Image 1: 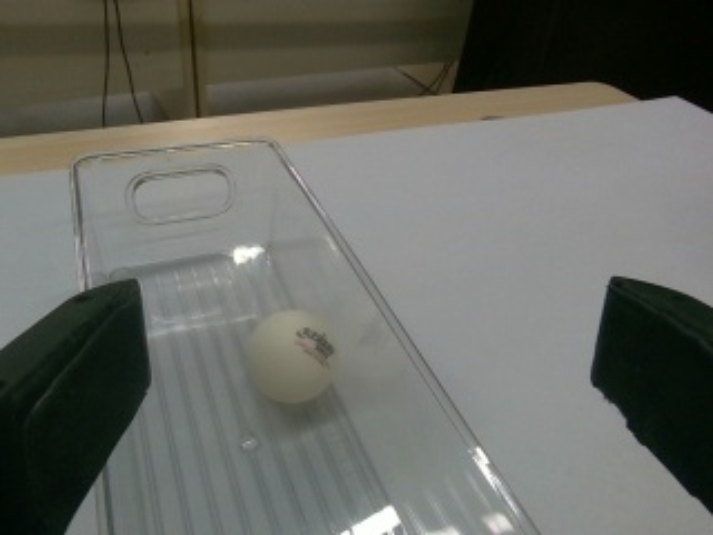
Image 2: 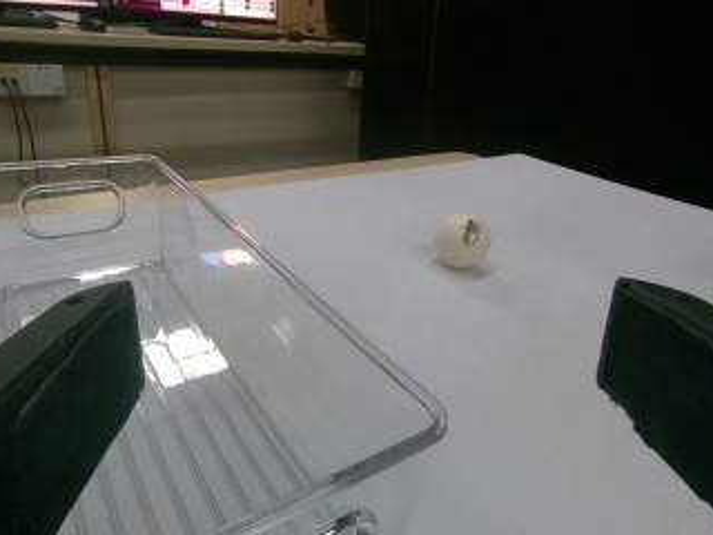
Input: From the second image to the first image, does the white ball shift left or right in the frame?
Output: Left.
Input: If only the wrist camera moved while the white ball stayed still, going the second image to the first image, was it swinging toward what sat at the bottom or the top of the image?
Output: The top.
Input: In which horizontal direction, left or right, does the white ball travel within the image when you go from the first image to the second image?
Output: Right.
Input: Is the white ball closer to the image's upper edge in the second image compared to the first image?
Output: Yes.
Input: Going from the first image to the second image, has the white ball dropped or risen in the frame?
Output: Risen.
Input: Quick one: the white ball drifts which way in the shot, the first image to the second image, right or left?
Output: Right.
